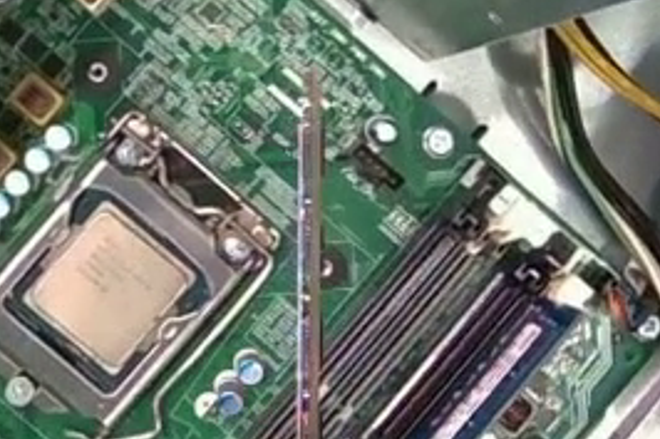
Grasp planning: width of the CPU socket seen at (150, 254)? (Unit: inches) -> About 2.6 inches.
